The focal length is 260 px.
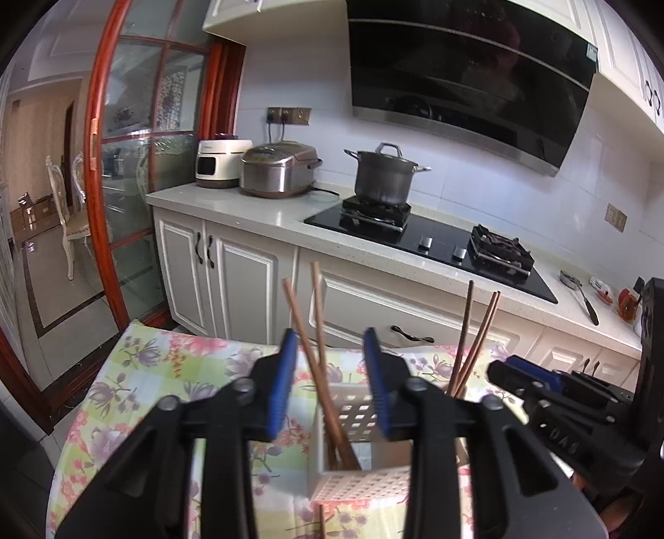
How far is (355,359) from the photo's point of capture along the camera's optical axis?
42.7cm

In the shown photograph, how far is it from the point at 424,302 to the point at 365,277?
169mm

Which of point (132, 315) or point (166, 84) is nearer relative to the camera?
point (166, 84)

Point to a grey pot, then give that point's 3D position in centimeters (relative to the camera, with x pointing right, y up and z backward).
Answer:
[383,173], at (16.1, 29.6, -75.0)

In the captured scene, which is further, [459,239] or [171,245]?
[171,245]

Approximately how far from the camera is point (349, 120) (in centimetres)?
104.3

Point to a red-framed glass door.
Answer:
[123,186]

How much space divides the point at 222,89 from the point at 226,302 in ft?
3.940

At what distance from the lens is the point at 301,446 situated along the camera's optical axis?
270 mm

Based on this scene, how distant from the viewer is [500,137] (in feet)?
2.408

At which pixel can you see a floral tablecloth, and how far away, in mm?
(165, 374), 317 mm

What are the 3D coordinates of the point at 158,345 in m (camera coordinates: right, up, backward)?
(-0.303, -0.132, -0.361)

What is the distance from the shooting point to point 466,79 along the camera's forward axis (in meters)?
0.623

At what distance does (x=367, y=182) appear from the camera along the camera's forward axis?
31.03 inches

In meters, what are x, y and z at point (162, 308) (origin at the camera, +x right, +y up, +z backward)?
(-1.025, -0.234, -1.302)

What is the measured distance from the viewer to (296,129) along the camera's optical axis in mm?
1146

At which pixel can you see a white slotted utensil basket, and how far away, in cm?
[356, 484], 15.9 cm

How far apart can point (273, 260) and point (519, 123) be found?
3.339 feet

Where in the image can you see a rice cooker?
(277,169)

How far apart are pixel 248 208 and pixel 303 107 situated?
0.674m

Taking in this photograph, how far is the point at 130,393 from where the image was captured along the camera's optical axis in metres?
0.263

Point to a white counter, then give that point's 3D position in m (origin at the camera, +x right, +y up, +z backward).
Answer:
[256, 207], at (-0.255, 0.212, -0.833)

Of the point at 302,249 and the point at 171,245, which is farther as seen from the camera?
the point at 171,245
